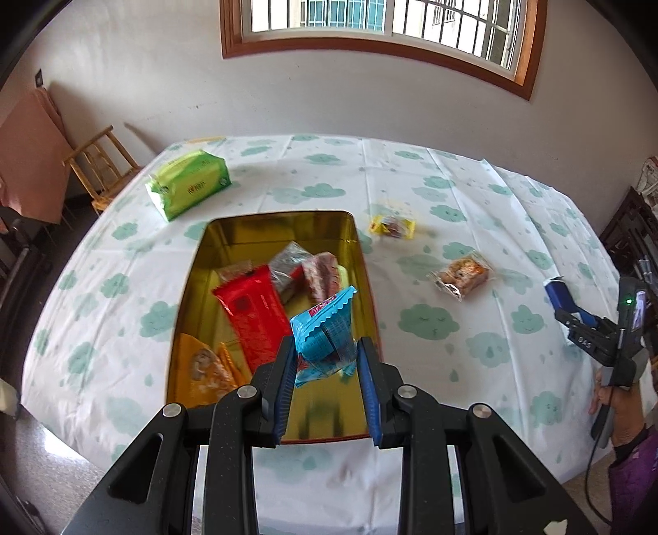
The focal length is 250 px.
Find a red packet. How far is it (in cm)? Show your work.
Pixel: (251, 312)
Opposite edges: (233, 330), (283, 306)
Size in pixels = √((283 − 233)² + (330 − 306)²) = 55 px
Actual size ≈ 5.2 cm
Depth = focal length × actual size ÷ size in pixels = 250 × 5.2 ÷ 55 = 23.6 cm
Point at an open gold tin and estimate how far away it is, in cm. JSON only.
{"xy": [262, 231], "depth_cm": 29.9}
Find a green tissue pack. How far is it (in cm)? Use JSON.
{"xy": [189, 183], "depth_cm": 34.2}
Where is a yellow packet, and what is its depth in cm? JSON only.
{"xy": [392, 226], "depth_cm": 32.0}
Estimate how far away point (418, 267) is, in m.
0.30
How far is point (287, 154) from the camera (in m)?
0.48
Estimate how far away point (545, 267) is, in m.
0.32
